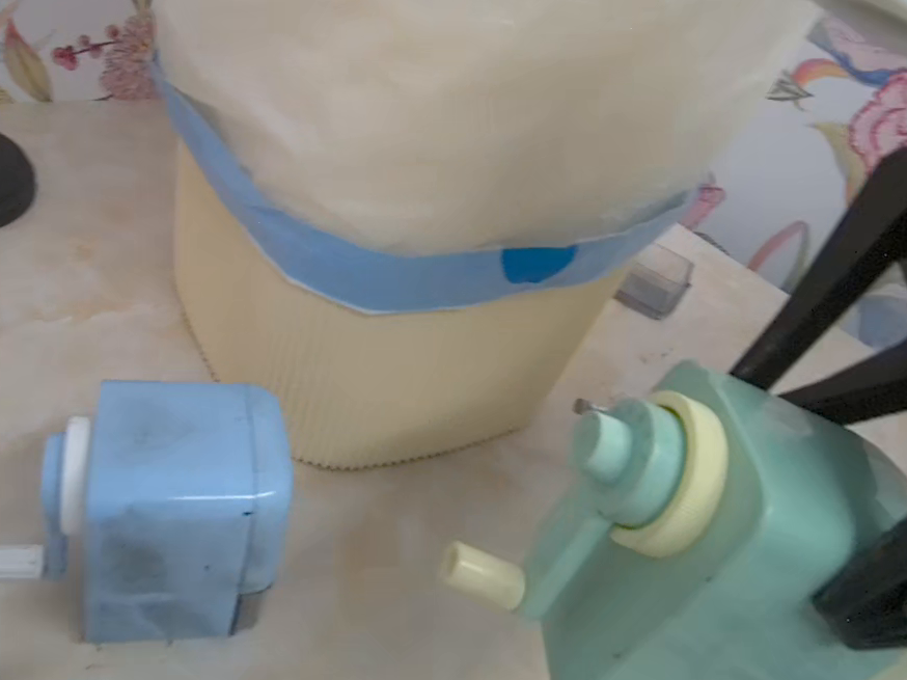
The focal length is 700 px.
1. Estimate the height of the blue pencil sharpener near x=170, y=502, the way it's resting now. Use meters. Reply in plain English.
It stands 0.080 metres high.
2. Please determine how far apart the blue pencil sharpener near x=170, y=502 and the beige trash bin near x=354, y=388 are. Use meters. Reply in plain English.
0.109 metres or so.
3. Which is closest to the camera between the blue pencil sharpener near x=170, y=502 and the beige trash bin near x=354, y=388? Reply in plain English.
The blue pencil sharpener is nearer the lens.
